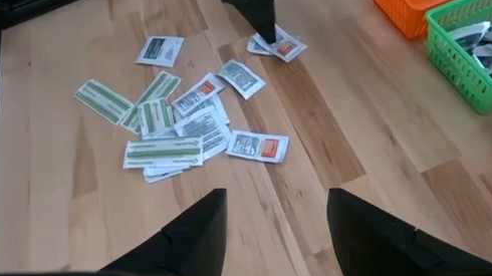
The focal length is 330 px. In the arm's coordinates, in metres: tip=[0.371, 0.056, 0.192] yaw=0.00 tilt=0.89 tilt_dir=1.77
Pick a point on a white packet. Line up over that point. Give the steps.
White packet: at (261, 148)
Going straight down, the gripper lands at: (317, 275)
Offset right in the image ≈ -0.046 m
Offset up in the image ≈ 0.126 m
Image right, in the arm's axes = (cos(yaw), sin(yaw)) = (cos(0.00), sin(0.00)) = (1.000, 0.000)
Image up, in the arm's axes = (-sin(yaw), cos(yaw)) = (0.000, 1.000)
Move = offset right * image right + offset up * image up = -0.046 * (1.000, 0.000) + 0.126 * (0.000, 1.000) = (-0.046, 0.126) m
New position = tip + move = (0.371, 0.056) + (-0.046, 0.126) = (0.325, 0.182) m
Length of the move = sqrt((-0.046)^2 + 0.126^2) = 0.134 m
Lined up to begin with (within 0.02 m)? 0.134 >= 0.02, so no
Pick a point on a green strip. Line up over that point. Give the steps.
Green strip: at (82, 98)
Going straight down, the gripper lands at: (317, 275)
Offset right in the image ≈ -0.281 m
Offset up in the image ≈ 0.221 m
Image right, in the arm's axes = (cos(yaw), sin(yaw)) = (cos(0.00), sin(0.00)) = (1.000, 0.000)
Image up, in the arm's axes = (-sin(yaw), cos(yaw)) = (0.000, 1.000)
Move = offset right * image right + offset up * image up = -0.281 * (1.000, 0.000) + 0.221 * (0.000, 1.000) = (-0.281, 0.221) m
New position = tip + move = (0.371, 0.056) + (-0.281, 0.221) = (0.090, 0.277) m
Length of the move = sqrt((-0.281)^2 + 0.221^2) = 0.357 m
Lined up to begin with (within 0.02 m)? 0.357 >= 0.02, so no
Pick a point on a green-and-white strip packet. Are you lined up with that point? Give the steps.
Green-and-white strip packet: at (109, 104)
Going straight down, the gripper lands at: (317, 275)
Offset right in the image ≈ -0.238 m
Offset up in the image ≈ 0.206 m
Image right, in the arm's axes = (cos(yaw), sin(yaw)) = (cos(0.00), sin(0.00)) = (1.000, 0.000)
Image up, in the arm's axes = (-sin(yaw), cos(yaw)) = (0.000, 1.000)
Move = offset right * image right + offset up * image up = -0.238 * (1.000, 0.000) + 0.206 * (0.000, 1.000) = (-0.238, 0.206) m
New position = tip + move = (0.371, 0.056) + (-0.238, 0.206) = (0.133, 0.262) m
Length of the move = sqrt((-0.238)^2 + 0.206^2) = 0.315 m
Lined up (within 0.02 m)? 0.315 >= 0.02, so no
